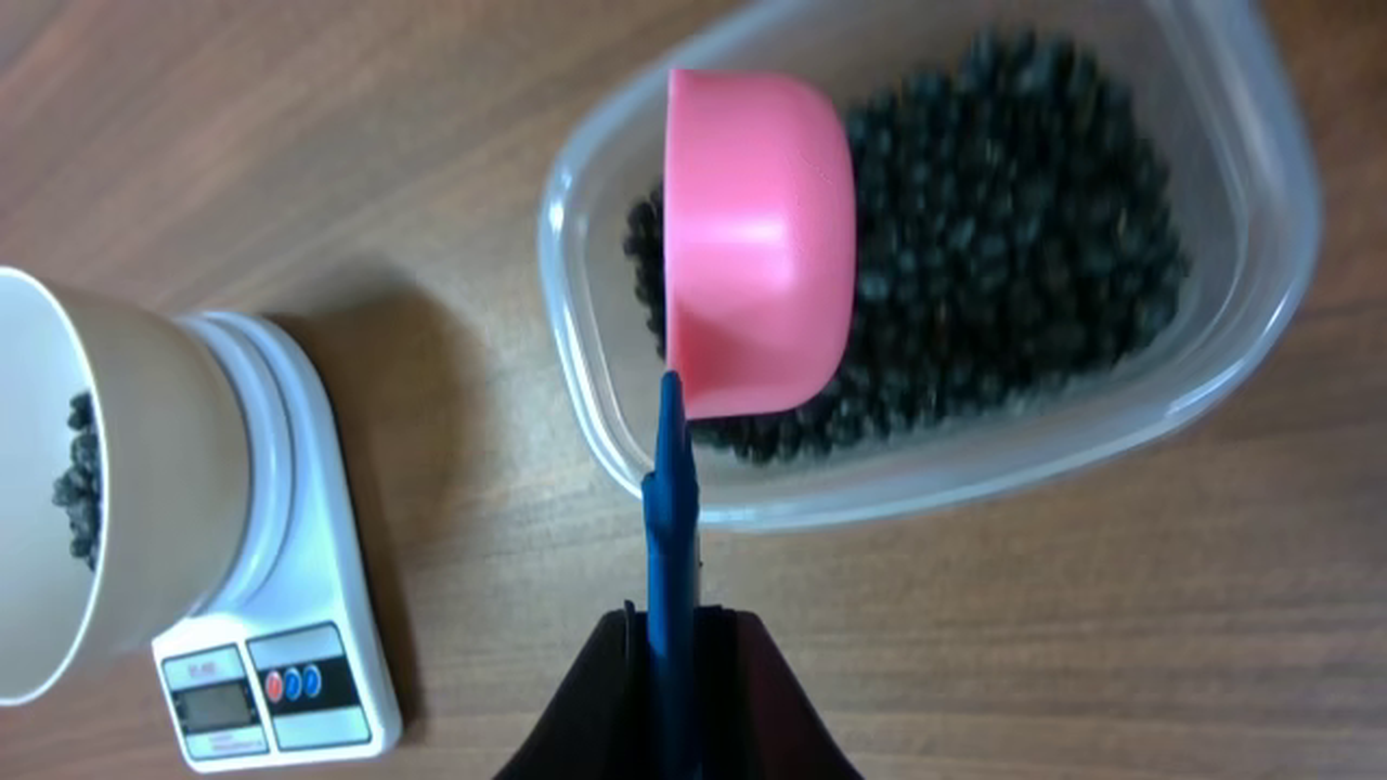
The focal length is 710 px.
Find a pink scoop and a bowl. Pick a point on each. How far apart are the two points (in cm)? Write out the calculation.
Pink scoop: at (759, 163), depth ≈ 12.4 cm
Bowl: at (152, 560), depth ≈ 25.0 cm
Gap in the image plane ≈ 22.9 cm
Depth gap = 25.0 - 12.4 = 12.6 cm
Total distance = √(gap in the image plane² + depth gap²) = √(22.9² + 12.6²) = 26.1 cm
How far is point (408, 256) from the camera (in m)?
0.314
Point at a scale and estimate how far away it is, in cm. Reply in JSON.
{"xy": [271, 661], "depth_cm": 32.2}
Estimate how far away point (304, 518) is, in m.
0.307
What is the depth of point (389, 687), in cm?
30.7
